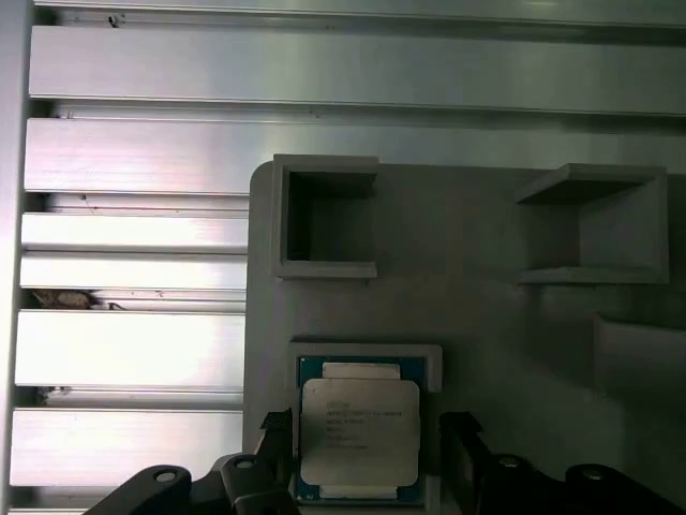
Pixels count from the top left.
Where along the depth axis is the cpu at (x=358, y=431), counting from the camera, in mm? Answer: 152 millimeters.
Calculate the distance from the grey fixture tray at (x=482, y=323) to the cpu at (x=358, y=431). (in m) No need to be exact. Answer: 0.06 meters.
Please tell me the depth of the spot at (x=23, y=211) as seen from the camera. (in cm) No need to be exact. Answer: 17 centimeters.
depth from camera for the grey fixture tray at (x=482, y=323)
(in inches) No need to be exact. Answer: 7 inches.
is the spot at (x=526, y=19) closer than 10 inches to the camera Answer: Yes.
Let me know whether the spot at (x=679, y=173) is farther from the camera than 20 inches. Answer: No.
